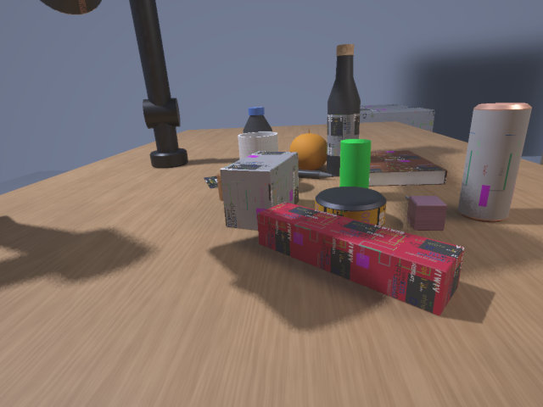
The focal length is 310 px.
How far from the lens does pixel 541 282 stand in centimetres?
25.9

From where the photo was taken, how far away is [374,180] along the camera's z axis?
1.748 ft

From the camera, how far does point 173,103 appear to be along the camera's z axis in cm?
72.3

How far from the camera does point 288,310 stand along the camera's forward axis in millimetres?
241

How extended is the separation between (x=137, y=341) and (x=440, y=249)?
233mm

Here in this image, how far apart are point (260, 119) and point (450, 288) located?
435 millimetres

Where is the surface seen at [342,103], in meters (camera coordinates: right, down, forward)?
(0.126, -0.177, 0.558)

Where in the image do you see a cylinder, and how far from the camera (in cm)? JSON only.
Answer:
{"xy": [355, 163], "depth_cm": 44.7}

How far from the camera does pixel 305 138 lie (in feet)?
2.053

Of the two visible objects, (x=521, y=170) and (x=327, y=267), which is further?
(x=521, y=170)

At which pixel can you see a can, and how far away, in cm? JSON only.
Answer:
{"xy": [353, 203], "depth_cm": 35.6}

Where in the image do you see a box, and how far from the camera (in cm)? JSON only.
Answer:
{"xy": [366, 253], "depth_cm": 25.5}

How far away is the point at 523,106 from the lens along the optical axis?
0.329 metres

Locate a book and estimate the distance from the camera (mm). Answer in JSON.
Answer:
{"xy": [404, 170], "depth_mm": 531}

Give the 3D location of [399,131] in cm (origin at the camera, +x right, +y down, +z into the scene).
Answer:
(48.2, -27.4, 118.6)

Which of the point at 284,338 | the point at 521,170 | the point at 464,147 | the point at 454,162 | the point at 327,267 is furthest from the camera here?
the point at 464,147

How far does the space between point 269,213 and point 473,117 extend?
26.0cm

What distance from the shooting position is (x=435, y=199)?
1.195 ft

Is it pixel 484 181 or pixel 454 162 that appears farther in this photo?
pixel 454 162

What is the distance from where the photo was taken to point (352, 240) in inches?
10.43

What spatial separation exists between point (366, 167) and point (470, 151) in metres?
0.128
